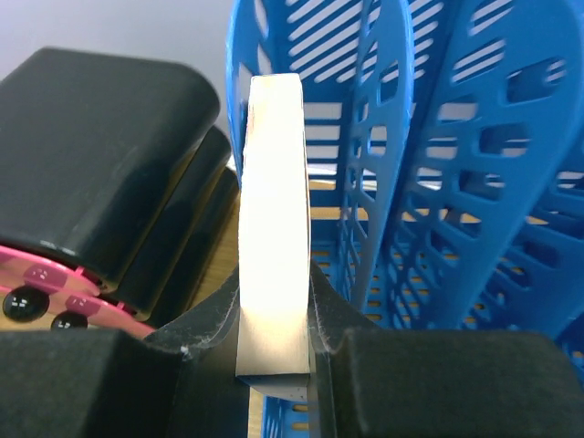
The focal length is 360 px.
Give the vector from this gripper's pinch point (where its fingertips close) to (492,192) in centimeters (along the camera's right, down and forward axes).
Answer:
(9.9, -3.3, 1.8)

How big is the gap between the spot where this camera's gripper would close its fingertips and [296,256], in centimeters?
4.4

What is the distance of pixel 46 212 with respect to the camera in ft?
0.741

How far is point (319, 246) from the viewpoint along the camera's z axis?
402 mm

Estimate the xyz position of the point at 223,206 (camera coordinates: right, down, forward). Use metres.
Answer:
(-0.082, -0.016, 0.411)

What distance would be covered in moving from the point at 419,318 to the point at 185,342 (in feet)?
0.730

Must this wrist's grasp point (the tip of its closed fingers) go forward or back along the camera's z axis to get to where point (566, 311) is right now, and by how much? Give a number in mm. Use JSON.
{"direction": "forward", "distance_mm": 25}

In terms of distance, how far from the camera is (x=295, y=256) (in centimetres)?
10.6

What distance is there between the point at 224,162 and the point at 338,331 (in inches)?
12.78

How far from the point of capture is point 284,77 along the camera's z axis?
0.434 ft

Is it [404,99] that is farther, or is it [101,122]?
[101,122]

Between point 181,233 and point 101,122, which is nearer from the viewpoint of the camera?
point 101,122

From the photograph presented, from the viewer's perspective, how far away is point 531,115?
128 millimetres

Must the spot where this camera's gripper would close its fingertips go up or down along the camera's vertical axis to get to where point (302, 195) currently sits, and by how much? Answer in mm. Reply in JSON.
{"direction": "up", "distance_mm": 28}

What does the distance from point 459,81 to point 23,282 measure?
336 millimetres

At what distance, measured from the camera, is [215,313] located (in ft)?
0.295

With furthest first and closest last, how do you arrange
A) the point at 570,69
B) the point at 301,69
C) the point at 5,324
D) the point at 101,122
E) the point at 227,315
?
the point at 5,324 → the point at 101,122 → the point at 301,69 → the point at 570,69 → the point at 227,315

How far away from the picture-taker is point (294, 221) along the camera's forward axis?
110mm

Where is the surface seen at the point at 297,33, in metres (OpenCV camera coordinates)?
(0.001, -0.112, 0.212)

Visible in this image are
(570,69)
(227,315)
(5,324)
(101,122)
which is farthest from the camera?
(5,324)

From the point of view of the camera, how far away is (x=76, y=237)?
22.0 centimetres

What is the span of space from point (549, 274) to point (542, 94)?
0.336 ft

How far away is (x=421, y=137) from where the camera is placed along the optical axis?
0.262 metres

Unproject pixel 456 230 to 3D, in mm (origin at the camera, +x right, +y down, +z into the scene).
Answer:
(89, 5, 195)

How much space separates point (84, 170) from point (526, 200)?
26.0cm

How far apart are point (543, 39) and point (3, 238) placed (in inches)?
11.45

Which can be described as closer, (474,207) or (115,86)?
(474,207)
